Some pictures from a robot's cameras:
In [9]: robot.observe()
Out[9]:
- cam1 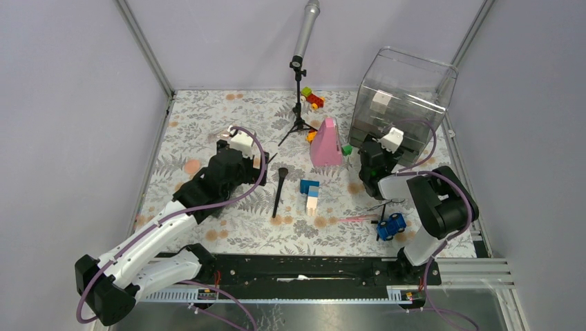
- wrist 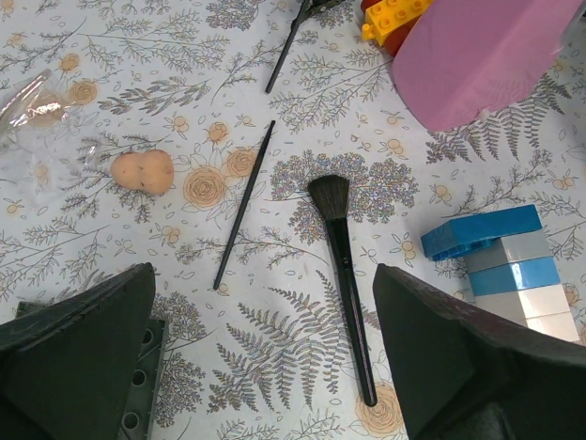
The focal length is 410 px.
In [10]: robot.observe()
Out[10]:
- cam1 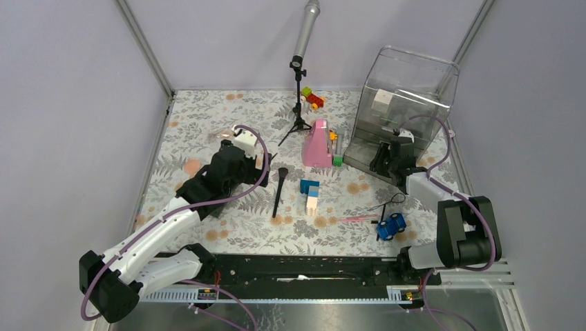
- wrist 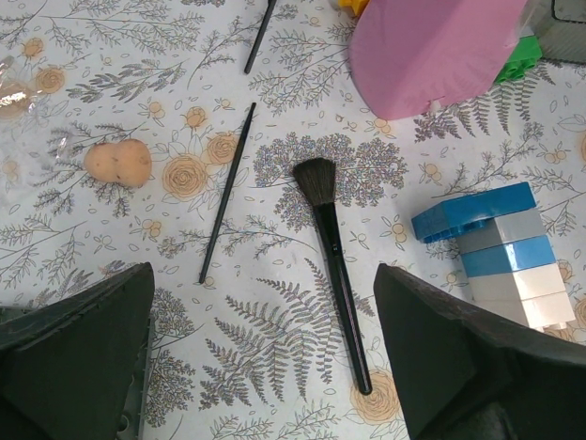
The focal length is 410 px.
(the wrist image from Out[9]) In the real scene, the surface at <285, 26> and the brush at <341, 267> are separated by 25.2 centimeters, point to point.
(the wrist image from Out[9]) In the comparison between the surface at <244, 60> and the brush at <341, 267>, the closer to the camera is the brush at <341, 267>.
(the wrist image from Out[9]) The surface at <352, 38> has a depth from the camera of 40.9 centimeters.
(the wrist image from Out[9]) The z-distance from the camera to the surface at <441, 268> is 35.2 centimeters.
